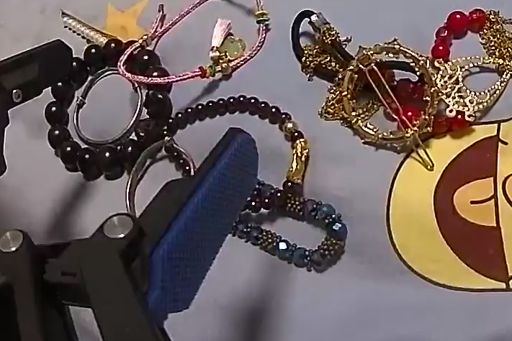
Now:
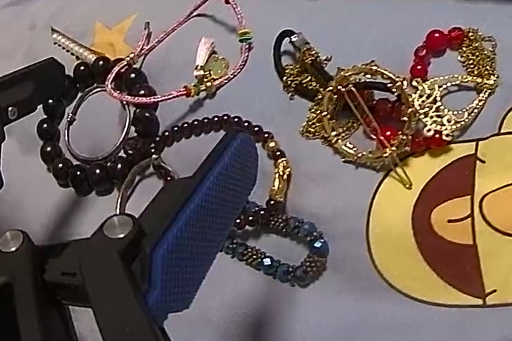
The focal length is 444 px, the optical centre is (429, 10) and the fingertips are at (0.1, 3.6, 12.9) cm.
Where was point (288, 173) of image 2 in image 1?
[306, 154]
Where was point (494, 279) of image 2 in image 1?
out of view
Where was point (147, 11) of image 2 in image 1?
out of view
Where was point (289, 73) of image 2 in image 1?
[307, 54]
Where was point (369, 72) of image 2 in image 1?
[391, 51]
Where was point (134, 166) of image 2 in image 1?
[145, 149]
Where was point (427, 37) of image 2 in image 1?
[448, 19]
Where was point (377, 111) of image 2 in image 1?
[399, 91]
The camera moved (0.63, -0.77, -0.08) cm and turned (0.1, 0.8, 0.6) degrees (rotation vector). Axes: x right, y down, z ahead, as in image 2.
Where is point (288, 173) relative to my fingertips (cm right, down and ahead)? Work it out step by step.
Same point in image 1: (306, 154)
Lens distortion: too large to triangulate
Estimated depth ≈ 15.8 cm
Right of the camera ≈ -5.5 cm
Down from the camera ≈ 6.3 cm
Offset = (right, down, depth) − fingertips = (-5.5, 6.3, 15.8) − (0.1, 3.6, 12.9) = (-5.6, 2.7, 2.9) cm
Would the fingertips close on that exact spot? no
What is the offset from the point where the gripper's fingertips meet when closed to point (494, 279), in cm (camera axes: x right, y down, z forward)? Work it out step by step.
Same point in image 1: out of view, so can't triangulate
Estimated depth ≈ 12.9 cm
Right of the camera ≈ 2.2 cm
Down from the camera ≈ 9.1 cm
Offset = (right, down, depth) − fingertips = (2.2, 9.1, 12.9) − (0.1, 3.6, 12.9) = (2.1, 5.5, 0.0) cm
Would the fingertips close on that exact spot? no
